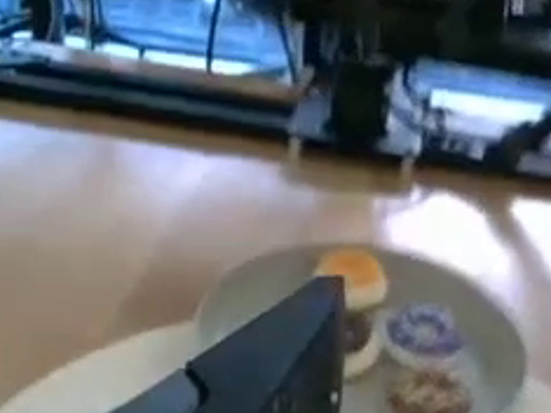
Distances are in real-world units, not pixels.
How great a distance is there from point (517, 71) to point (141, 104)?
497mm

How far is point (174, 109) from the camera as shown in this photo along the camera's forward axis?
0.779m

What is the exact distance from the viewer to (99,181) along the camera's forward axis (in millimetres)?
659

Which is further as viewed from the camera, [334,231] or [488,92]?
[488,92]

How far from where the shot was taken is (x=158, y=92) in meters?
0.806

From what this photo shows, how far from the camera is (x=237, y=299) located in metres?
0.498

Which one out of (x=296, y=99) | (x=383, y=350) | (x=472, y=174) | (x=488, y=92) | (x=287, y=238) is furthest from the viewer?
(x=488, y=92)

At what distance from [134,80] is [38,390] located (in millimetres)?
464

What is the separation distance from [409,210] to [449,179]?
8.3 centimetres

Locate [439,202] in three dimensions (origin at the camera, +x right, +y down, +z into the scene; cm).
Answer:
(14.8, -0.3, 66.7)

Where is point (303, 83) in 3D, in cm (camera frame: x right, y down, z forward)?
(3.4, -13.8, 85.3)

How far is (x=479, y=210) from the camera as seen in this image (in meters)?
0.658

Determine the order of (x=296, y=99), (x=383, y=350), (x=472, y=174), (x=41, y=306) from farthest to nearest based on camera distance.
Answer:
(x=296, y=99), (x=472, y=174), (x=41, y=306), (x=383, y=350)

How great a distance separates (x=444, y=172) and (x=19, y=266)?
386 mm

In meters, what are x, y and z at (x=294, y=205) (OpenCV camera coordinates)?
(0.018, -0.001, 0.644)

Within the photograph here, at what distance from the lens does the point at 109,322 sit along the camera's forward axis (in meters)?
0.491

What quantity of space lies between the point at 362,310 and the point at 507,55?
609mm

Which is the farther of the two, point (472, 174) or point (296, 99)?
point (296, 99)

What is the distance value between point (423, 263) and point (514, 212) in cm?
17.5

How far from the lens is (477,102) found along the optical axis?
2.849 ft

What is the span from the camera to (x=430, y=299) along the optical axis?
50.9 cm

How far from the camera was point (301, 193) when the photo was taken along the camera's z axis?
2.174 ft

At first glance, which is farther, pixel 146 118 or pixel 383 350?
pixel 146 118
